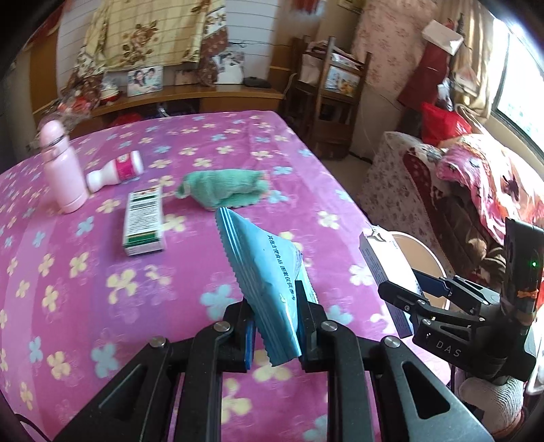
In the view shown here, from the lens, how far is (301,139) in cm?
138.7

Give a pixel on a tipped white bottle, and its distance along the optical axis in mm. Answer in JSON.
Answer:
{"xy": [115, 170], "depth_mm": 278}

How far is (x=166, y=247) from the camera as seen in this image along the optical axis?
0.802 ft

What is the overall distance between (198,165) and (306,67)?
54.61 inches

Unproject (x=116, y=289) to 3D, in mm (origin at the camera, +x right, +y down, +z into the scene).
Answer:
(-183, 66, 191)

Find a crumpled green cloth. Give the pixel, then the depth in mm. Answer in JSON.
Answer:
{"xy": [224, 188], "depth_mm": 271}

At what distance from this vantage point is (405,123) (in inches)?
47.87

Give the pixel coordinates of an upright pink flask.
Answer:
[63,166]

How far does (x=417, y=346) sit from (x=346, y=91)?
1544 mm

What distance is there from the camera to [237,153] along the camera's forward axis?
0.428m

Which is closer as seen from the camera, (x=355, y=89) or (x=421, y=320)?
(x=421, y=320)

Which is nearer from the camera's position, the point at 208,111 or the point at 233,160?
the point at 233,160

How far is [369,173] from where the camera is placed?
957mm

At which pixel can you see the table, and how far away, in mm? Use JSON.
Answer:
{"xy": [190, 272], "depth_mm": 228}

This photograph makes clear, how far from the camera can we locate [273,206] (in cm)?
32.7

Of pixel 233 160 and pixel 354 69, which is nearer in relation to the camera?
pixel 233 160

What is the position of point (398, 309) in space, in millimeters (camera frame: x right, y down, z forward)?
(117, 70, 156)

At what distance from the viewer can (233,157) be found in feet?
1.353

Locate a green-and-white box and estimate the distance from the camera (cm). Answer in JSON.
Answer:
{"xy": [143, 221], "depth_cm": 22.9}

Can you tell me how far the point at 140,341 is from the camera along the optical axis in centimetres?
16.2

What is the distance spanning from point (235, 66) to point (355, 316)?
1.679 m

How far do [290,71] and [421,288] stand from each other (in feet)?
5.739

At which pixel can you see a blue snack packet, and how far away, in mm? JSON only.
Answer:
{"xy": [268, 275], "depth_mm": 88}
